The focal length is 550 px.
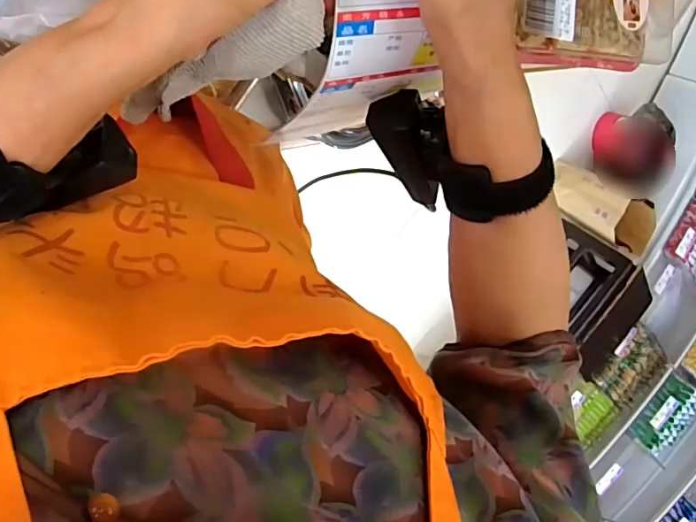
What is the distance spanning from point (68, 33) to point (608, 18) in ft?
1.172

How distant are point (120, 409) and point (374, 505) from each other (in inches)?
3.84

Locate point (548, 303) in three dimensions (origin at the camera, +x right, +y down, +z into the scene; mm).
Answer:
(118, 26, 303)

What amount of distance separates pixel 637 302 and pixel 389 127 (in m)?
1.533

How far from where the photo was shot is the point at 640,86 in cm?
180.5

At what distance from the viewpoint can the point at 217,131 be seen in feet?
1.210

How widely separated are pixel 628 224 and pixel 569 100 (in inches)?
18.06

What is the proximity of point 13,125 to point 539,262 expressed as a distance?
10.28 inches

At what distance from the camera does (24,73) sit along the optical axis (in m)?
0.157

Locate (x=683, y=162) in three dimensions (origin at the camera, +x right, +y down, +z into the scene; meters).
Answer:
(1.187, -0.292, 1.608)

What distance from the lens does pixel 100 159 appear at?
227mm

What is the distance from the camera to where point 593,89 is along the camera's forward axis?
172.4 cm

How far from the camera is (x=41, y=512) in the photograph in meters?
0.130

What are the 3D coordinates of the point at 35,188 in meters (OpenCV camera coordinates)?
(-0.127, -0.028, 0.195)

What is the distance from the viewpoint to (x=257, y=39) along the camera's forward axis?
202 millimetres

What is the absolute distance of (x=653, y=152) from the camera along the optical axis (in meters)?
1.579

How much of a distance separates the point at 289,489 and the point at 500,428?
15.2 centimetres

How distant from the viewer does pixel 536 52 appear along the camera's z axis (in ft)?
1.110
